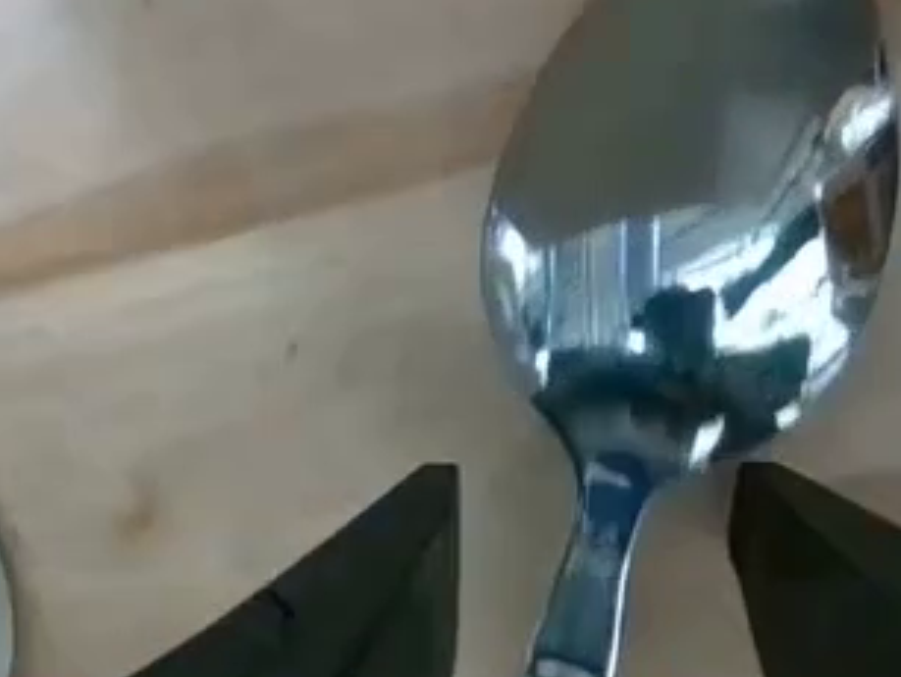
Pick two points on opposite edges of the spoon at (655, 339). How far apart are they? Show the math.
Physical span ≈ 3.5 cm
Edge pixels: (485, 297), (831, 383)
Span in pixels = sqrt((831 - 485)^2 + (383 - 297)^2) = 357 px
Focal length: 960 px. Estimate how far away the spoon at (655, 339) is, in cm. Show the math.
Distance from the camera = focal length * physical span / span in pixels = 960 * 3.5 / 357 = 9.4 cm
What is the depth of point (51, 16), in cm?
12.6
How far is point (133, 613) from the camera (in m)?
0.126
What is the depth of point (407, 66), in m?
0.111
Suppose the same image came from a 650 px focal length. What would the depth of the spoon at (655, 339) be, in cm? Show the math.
Distance from the camera = focal length * physical span / span in pixels = 650 * 3.5 / 357 = 6.4 cm
